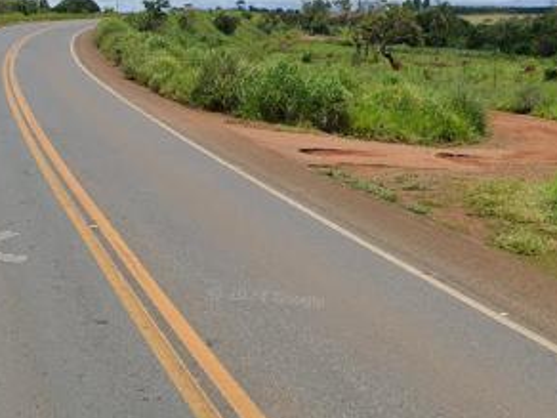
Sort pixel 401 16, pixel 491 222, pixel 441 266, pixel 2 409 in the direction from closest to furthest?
pixel 2 409, pixel 441 266, pixel 491 222, pixel 401 16

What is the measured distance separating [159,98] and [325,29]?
2257 inches

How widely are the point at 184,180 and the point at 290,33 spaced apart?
6581 centimetres

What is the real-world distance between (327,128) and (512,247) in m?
11.4

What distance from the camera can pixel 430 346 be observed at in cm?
577

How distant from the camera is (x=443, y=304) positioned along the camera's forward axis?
6728 millimetres

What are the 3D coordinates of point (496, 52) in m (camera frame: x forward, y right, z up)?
(77.28, 20.63, 14.88)

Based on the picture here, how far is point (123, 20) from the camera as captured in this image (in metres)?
68.3

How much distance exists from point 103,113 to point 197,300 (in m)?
13.8

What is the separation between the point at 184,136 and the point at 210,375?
11.8 meters

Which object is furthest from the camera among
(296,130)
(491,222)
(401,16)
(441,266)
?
(401,16)

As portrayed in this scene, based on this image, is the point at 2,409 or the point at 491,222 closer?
the point at 2,409

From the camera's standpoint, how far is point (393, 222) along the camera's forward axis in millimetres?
9900

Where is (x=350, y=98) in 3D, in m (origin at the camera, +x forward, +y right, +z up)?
(20.45, 1.78, 2.69)

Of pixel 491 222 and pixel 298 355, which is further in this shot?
pixel 491 222

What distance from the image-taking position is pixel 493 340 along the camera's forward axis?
5894mm

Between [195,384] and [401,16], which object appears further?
[401,16]

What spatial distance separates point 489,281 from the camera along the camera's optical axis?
24.3ft

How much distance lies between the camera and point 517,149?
1837 centimetres

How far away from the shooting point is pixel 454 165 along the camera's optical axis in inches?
602

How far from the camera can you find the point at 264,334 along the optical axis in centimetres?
600

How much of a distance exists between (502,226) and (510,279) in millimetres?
2415

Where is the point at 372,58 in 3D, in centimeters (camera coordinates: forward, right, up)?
(5238, 598, 943)
